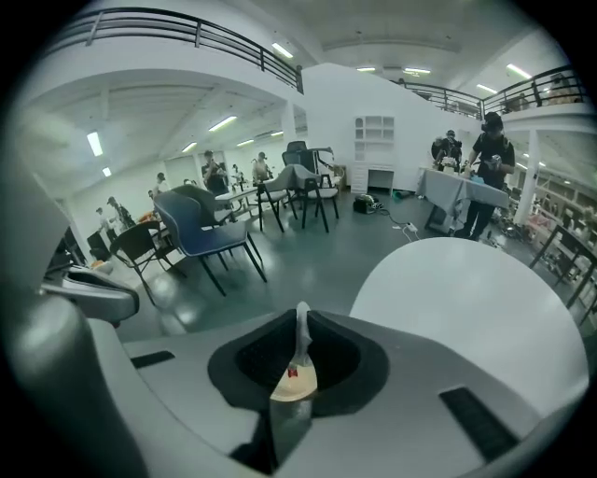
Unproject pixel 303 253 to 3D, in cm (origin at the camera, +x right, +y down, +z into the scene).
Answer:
(2.5, 11.9, 141.4)

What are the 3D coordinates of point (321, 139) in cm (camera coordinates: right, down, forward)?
(56.8, -287.7, 345.3)

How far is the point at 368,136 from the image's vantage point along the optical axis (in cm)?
287.2

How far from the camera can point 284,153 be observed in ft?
6.786

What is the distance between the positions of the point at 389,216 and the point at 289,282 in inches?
74.56

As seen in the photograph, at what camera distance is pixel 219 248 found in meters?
0.807

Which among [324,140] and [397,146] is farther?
[324,140]

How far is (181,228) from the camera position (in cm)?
83.3

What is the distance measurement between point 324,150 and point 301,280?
269.9 cm

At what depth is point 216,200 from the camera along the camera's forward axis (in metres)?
2.113

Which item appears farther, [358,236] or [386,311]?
[358,236]

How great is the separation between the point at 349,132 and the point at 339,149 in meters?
0.545

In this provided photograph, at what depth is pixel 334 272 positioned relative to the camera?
115.2 centimetres

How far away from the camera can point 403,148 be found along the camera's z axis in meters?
2.681

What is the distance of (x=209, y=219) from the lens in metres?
1.167

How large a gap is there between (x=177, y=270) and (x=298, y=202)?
7.726 ft

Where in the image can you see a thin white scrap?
(300,329)

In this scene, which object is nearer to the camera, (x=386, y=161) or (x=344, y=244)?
(x=344, y=244)
